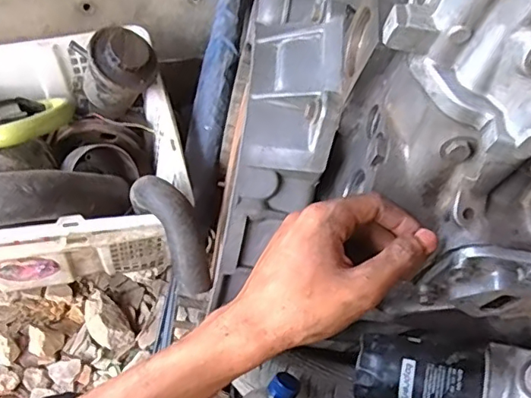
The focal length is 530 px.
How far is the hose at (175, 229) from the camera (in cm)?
64.7
